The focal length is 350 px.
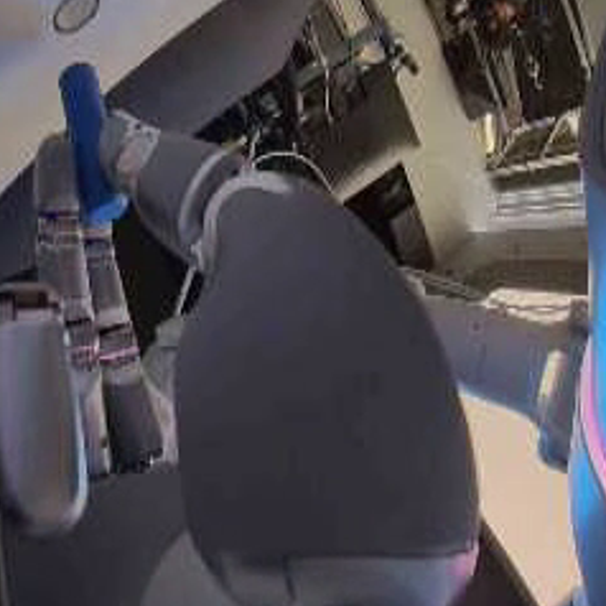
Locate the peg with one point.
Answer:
(90, 141)

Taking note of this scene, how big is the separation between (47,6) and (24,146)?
11.2 centimetres

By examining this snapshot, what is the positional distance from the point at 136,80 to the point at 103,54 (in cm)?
7.3

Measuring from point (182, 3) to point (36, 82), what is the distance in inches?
3.66

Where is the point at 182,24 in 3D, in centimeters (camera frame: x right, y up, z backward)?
(-6.7, 14.4, -18.1)

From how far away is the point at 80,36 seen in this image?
4.34 inches

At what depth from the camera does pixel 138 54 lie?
0.569 feet

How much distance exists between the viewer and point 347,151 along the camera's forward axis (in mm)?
1493

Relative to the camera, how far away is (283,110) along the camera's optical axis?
0.777m

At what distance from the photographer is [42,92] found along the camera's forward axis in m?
0.122

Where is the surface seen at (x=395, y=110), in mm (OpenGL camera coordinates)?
(438, 640, -1426)

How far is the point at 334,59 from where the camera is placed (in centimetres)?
127.8

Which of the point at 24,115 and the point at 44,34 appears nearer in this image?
the point at 44,34

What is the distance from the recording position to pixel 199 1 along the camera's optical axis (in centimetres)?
17.1

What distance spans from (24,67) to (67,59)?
26 mm

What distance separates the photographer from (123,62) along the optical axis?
0.167 m
